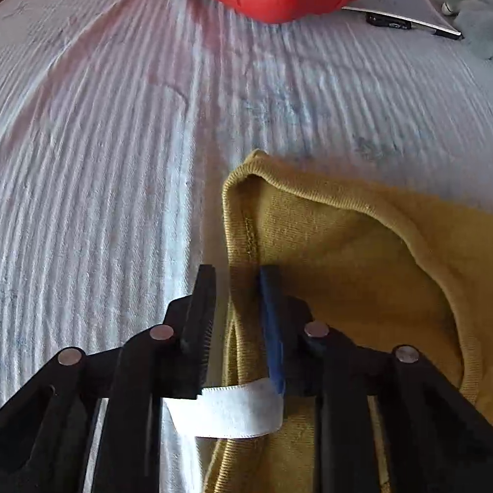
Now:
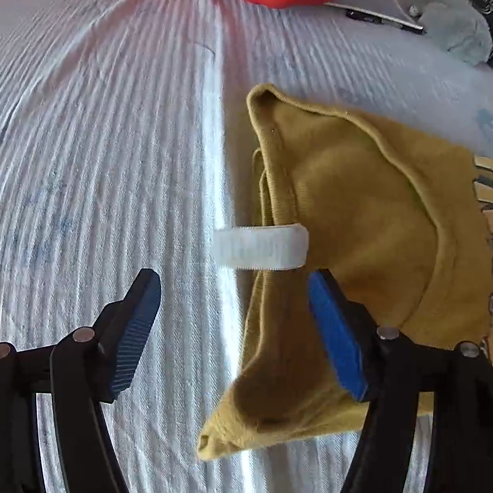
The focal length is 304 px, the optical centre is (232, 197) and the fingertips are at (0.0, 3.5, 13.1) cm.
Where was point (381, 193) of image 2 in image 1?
[400, 311]
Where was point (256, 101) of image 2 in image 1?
[233, 193]
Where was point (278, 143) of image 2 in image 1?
[253, 267]
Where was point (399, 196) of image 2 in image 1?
[424, 312]
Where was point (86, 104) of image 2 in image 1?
[34, 185]
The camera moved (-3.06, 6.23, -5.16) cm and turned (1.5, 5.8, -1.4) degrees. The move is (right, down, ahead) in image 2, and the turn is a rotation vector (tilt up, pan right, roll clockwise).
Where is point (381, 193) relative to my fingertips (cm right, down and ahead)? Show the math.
In image 1: (400, 311)
Lens distortion: too large to triangulate
Estimated depth ≈ 16.1 cm
Right of the camera ≈ 8.7 cm
Down from the camera ≈ -0.3 cm
From the fingertips = (right, down, depth) - fingertips = (8.7, -0.3, 16.1) - (0.0, 3.5, 13.1) = (8.7, -3.8, 3.0) cm
Between the fingers? no
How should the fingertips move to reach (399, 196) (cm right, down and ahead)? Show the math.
In image 1: (424, 312)
Lens distortion: too large to triangulate
Estimated depth ≈ 16.2 cm
Right of the camera ≈ 10.0 cm
Down from the camera ≈ -0.1 cm
From the fingertips = (right, down, depth) - fingertips = (10.0, -0.1, 16.2) - (0.0, 3.5, 13.1) = (10.0, -3.6, 3.1) cm
Between the fingers? no
